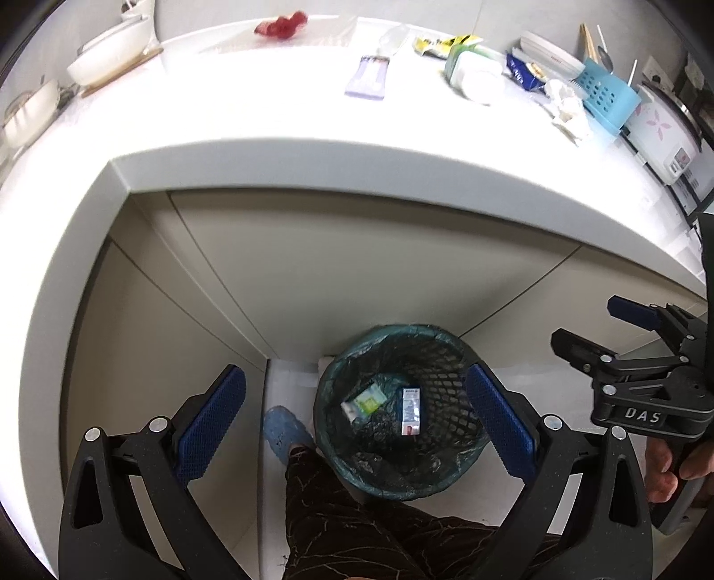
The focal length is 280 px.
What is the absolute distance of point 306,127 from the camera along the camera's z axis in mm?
128

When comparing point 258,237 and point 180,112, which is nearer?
point 180,112

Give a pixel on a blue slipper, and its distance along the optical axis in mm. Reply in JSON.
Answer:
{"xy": [285, 430], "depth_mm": 745}

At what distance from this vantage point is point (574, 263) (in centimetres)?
23.4

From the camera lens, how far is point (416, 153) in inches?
5.17

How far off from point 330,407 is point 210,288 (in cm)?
24.2

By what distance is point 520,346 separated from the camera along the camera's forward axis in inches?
21.54

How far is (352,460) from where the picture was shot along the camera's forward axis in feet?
1.183

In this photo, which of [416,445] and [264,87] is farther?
[416,445]

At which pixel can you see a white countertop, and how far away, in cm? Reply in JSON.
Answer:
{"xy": [277, 116], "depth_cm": 13.2}

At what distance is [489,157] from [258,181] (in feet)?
0.466

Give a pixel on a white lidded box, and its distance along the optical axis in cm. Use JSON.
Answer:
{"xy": [475, 75], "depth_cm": 14.8}

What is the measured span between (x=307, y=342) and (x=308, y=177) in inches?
18.36

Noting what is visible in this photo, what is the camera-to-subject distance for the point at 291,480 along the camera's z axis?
0.571 meters

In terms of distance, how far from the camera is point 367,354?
425 mm

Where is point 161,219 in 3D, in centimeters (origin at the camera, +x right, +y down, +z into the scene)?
(-18.5, -7.1, 20.9)

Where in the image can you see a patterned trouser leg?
[357,526]

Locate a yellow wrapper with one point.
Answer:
(440,45)

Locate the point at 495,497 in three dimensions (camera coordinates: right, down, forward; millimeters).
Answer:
(496, 717, 674)

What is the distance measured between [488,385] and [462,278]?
0.222m

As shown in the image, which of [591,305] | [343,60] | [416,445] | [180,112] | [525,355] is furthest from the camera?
[525,355]

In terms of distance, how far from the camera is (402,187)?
0.509ft

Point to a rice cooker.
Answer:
(665, 133)
